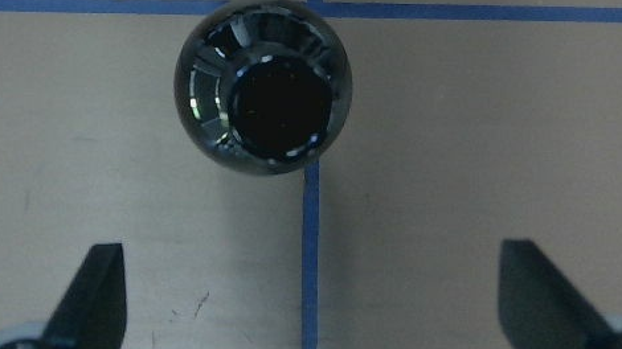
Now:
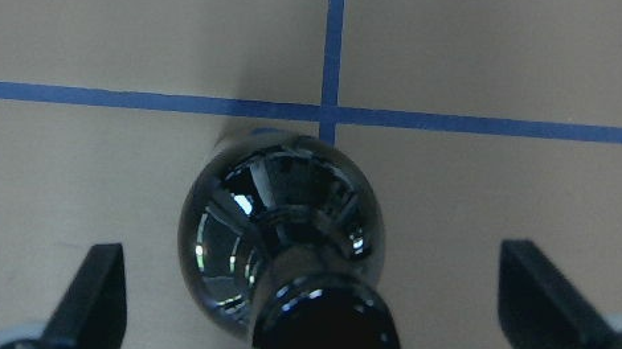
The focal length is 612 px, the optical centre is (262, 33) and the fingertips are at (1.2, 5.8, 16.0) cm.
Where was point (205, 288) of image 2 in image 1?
[204, 133]
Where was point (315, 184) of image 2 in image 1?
[291, 33]
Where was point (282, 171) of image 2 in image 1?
[260, 24]
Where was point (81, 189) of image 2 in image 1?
[95, 89]
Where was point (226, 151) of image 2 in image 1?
[210, 17]
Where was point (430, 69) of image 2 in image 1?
out of view
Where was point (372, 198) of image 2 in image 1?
[344, 58]
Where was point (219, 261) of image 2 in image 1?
[211, 109]
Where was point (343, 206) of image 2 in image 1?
[316, 55]
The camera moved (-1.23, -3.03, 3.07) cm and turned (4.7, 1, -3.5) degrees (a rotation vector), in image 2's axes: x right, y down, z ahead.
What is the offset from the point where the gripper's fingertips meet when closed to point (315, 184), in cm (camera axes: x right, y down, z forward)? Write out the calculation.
Match in image 1: (291, 33)
Lens distortion: small
Without the rotation = (291, 33) rotated by (-4.7, -1, 3.5) degrees = (279, 85)
Disparity in y = 85 − 184 = -99 px
Pixels from centre = 85 − 33 = 52 px
Depth = (focal length × move down − pixels from centre × move ahead) ÷ disparity = (612 × (-3.03) − 52 × 3.07) ÷ (-99) = (-1854.36 − 159.64) ÷ (-99) = -2014 ÷ (-99) = 20.3 cm
Right of the camera = (x − centre x) × depth ÷ focal length = (315 − 262) × 20.3 ÷ 612 = 1.8 cm
Down from the camera = (y − centre y) × depth ÷ focal length = (184 − 33) × 20.3 ÷ 612 = 5.0 cm
From the fingertips = (right, down, depth) − fingertips = (1.8, 5.0, 20.3) − (1.2, 5.8, 16.0) = (0.6, -0.8, 4.3) cm
Would the fingertips close on that exact spot? no
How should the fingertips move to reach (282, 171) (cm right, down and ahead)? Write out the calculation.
Match in image 1: (260, 24)
Lens distortion: small
Without the rotation = (260, 24) rotated by (-4.7, -1, 3.5) degrees = (248, 74)
Disparity in y = 74 − 171 = -97 px
Pixels from centre = 74 − 33 = 41 px
Depth = (focal length × move down − pixels from centre × move ahead) ÷ disparity = (612 × (-3.03) − 41 × 3.07) ÷ (-97) = (-1854.36 − 125.87) ÷ (-97) = -1980.23 ÷ (-97) = 20.4 cm
Right of the camera = (x − centre x) × depth ÷ focal length = (282 − 262) × 20.4 ÷ 612 = 0.7 cm
Down from the camera = (y − centre y) × depth ÷ focal length = (171 − 33) × 20.4 ÷ 612 = 4.6 cm
From the fingertips = (right, down, depth) − fingertips = (0.7, 4.6, 20.4) − (1.2, 5.8, 16.0) = (-0.5, -1.2, 4.4) cm
Would the fingertips close on that exact spot? no
